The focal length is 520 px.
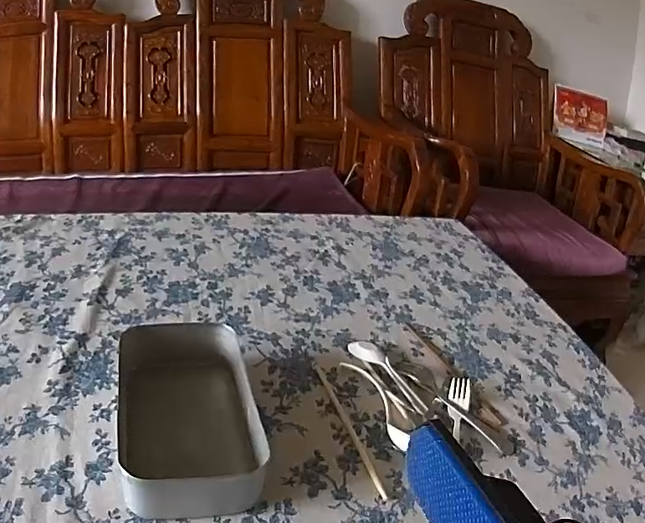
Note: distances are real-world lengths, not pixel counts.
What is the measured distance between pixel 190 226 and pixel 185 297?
0.24 m

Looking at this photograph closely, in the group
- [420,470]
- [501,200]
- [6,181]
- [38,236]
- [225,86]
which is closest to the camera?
[420,470]

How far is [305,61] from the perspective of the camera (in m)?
1.53

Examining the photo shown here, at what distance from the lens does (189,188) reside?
136.3 centimetres

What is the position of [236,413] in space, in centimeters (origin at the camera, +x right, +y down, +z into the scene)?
(-8.3, 15.2, 49.6)

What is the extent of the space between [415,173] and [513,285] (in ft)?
1.21

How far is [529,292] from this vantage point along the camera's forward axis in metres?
0.84

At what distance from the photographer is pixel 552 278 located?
1265 mm

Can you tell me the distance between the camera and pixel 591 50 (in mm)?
1810

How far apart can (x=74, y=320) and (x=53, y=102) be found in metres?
1.07

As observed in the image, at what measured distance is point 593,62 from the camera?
1.83 meters

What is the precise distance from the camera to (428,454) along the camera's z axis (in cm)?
11.0

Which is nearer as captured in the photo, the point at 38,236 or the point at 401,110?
the point at 38,236

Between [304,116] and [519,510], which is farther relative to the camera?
[304,116]

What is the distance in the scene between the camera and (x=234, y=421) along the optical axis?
0.48 metres

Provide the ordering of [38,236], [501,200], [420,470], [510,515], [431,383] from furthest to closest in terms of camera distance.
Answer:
[501,200], [38,236], [431,383], [420,470], [510,515]

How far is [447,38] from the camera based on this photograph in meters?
1.62

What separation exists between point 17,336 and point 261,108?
3.807 feet

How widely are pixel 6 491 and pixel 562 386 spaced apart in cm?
64.6

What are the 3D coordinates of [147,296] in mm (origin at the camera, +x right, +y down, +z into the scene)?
(-234, 47, 663)

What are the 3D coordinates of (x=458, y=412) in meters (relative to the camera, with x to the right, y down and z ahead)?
(0.156, 0.161, 0.538)

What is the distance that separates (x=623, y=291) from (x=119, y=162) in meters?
1.60

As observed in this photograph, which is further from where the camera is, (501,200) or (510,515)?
(501,200)
